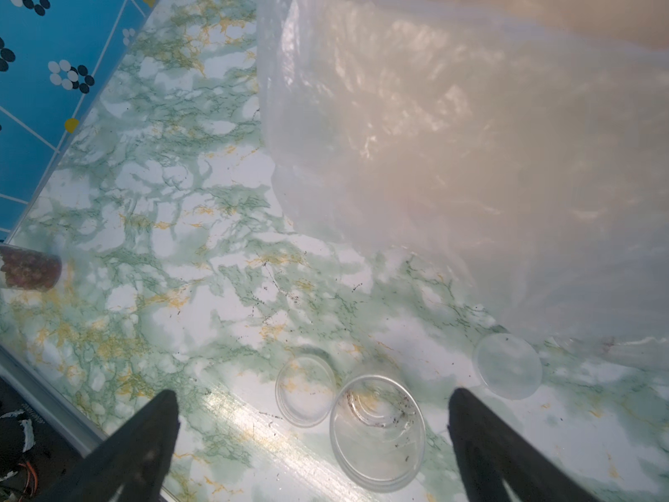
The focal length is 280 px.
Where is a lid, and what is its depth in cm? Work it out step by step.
Location: (305, 380)
Opposite edges: (275, 391), (335, 391)
Span in pixels = 335 - 275 = 60 px
Real span: about 6.6 cm
Distance = focal length * real span / span in pixels = 280 * 6.6 / 60 = 30.8 cm
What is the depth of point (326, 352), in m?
0.314
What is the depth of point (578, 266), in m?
0.091
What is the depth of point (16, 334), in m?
0.403
